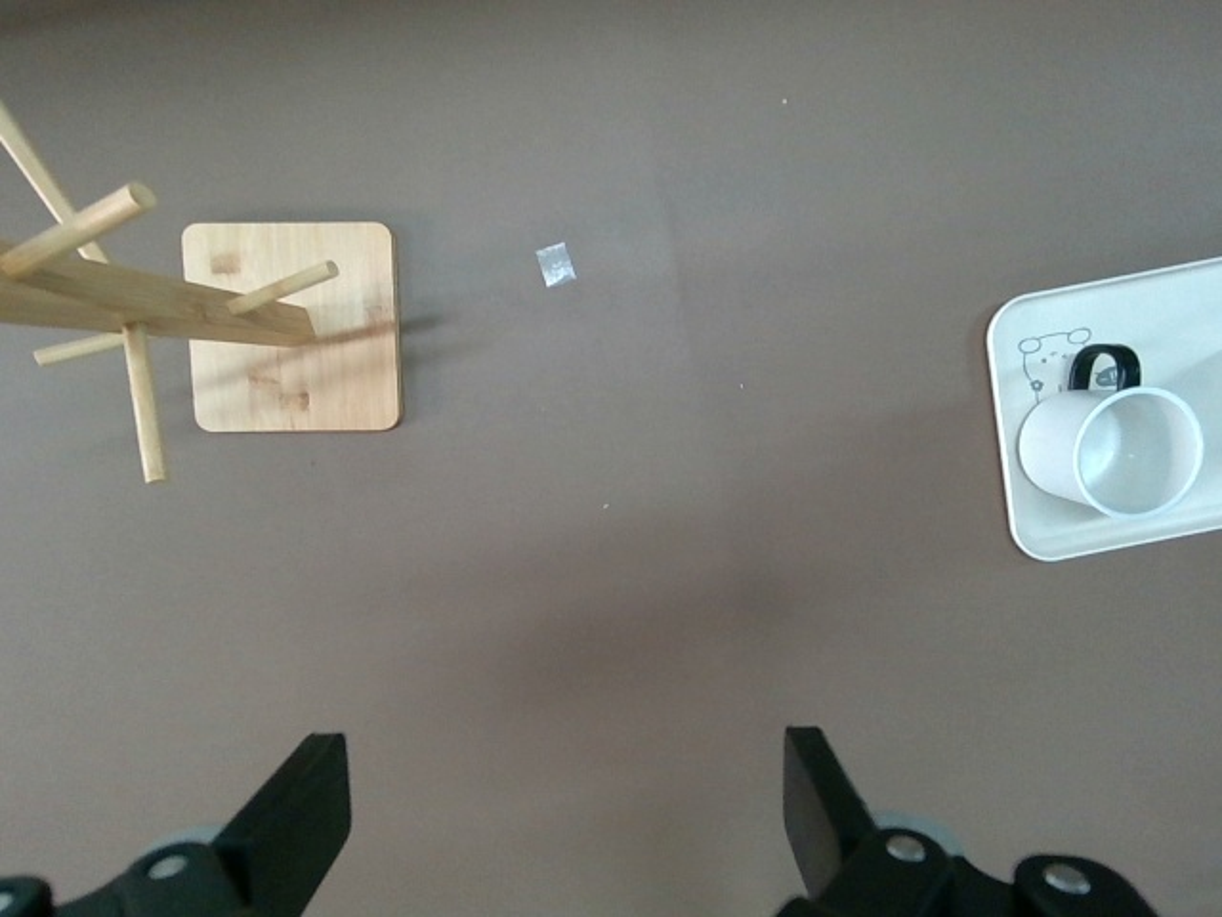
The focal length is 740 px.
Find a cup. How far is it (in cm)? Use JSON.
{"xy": [1121, 449], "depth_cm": 59.8}
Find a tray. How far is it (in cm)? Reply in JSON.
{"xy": [1165, 314], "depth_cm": 59.4}
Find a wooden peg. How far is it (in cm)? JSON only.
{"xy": [308, 277], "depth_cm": 42.2}
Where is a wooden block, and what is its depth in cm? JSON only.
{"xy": [337, 383], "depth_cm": 58.2}
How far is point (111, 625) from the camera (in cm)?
60.7
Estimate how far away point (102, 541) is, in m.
0.60
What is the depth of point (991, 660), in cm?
62.5
